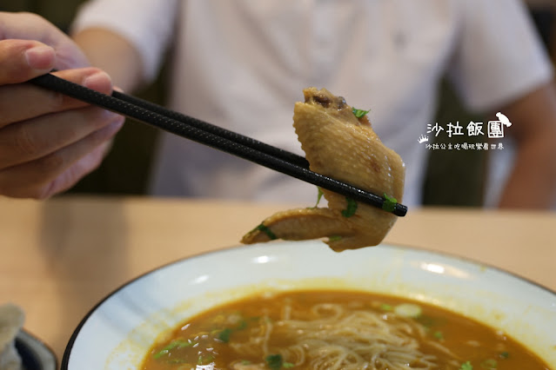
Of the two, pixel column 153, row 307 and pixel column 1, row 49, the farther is pixel column 153, row 307.
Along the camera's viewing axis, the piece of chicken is 38.1 cm out.
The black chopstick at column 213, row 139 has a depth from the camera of 37.3 cm.
